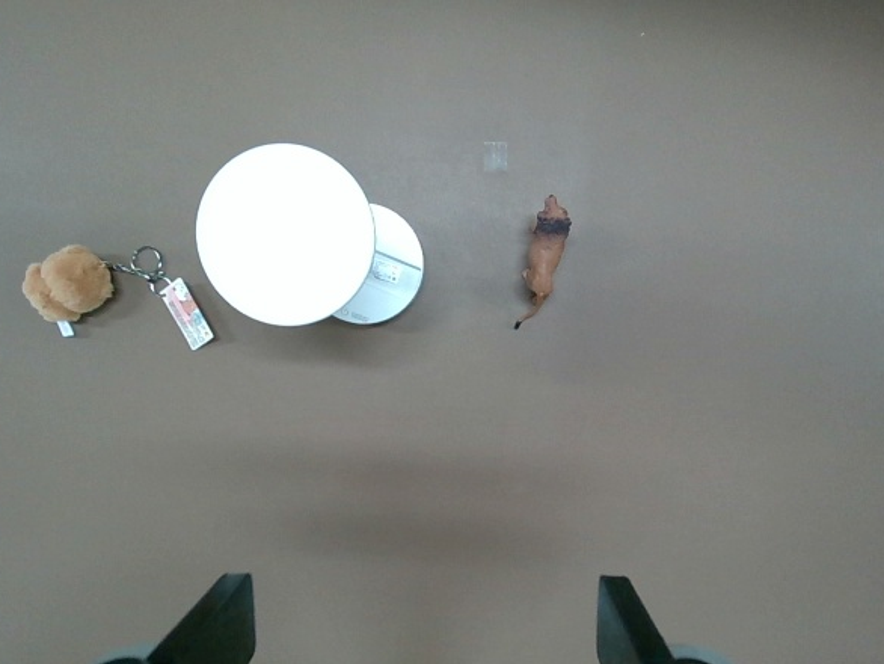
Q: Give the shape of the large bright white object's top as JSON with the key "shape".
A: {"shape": "round"}
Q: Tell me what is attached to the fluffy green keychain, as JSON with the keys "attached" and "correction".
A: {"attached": "a metal ring and a printed tag", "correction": "the fluffy keychain is brown, not green"}
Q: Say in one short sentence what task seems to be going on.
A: A gripper seems to be getting ready to pick up or move small items on a flat surface.
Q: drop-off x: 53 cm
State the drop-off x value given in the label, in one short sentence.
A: The drop-off x value is 53 cm.
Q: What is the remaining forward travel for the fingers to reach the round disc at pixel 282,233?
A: Looks like 0.230 metres.
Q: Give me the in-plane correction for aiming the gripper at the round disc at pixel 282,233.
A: The offset is 0.109 metres to the left and 0.131 metres up.
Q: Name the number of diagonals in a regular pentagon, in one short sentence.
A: A regular pentagon has five diagonals.
